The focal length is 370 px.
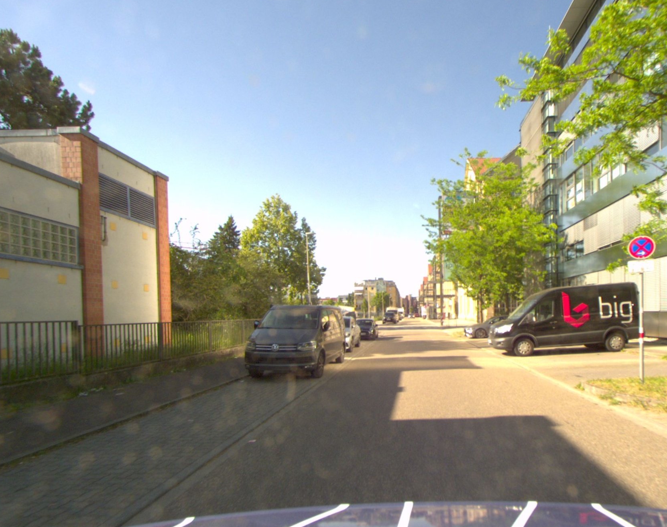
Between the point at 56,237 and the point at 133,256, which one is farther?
the point at 133,256

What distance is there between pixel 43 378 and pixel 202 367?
4878 millimetres

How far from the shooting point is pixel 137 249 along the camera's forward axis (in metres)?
12.8

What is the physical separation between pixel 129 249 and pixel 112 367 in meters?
4.27

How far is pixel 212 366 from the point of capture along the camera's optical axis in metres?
12.6

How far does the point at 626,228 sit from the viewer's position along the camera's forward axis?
15262 millimetres

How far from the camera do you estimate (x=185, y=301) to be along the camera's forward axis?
1865 cm

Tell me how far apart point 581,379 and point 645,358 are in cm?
429

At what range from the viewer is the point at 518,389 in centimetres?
709

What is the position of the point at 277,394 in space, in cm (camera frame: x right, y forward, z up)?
(-118, 833, -296)

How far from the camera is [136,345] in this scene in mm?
12212

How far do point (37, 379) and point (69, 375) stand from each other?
521mm

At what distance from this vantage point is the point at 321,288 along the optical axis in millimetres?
47798

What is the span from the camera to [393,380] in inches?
356

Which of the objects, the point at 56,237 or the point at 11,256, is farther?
the point at 56,237

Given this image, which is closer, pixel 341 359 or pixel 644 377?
pixel 644 377

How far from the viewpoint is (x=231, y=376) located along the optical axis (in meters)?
10.7

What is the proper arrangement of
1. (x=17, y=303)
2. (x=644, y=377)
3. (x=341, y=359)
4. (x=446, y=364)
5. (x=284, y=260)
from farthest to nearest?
1. (x=284, y=260)
2. (x=341, y=359)
3. (x=446, y=364)
4. (x=17, y=303)
5. (x=644, y=377)

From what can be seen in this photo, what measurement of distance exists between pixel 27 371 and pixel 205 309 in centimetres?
1177

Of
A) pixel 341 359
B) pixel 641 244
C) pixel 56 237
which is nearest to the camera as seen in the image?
pixel 641 244

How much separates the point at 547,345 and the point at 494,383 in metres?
5.11

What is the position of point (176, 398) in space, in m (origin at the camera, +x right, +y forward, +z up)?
(-3.12, 8.08, -2.83)

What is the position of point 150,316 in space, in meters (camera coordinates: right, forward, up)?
(-5.55, 12.98, -1.80)
